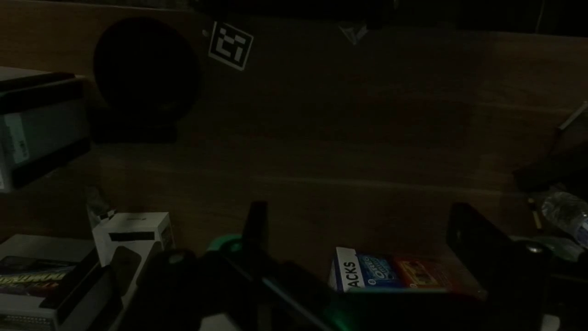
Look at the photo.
> By how much does the camera's distance to pixel (21, 262) exceed its distance to pixel (519, 66)?
Approximately 9.5 centimeters
> If I'm looking through this camera, how far away is pixel (64, 174)?
Approximately 70.5 centimeters
> Could you tell me how far apart pixel (64, 174) and pixel (82, 253) really are?
Approximately 17.3 centimeters
> Could you estimate how far pixel (82, 253) is from the camera?
Approximately 71.1 centimeters
> From pixel (21, 262), how far is pixel (334, 119)?
Approximately 68.1 centimeters
> I want to know how far pixel (378, 120) is from the camera.
Approximately 62.4 centimeters
> From the camera, how far is pixel (334, 119)?
Approximately 62.8 centimeters
> What is the Euclidean distance between pixel (132, 176) and pixel (519, 66)?
Approximately 75.5 centimeters
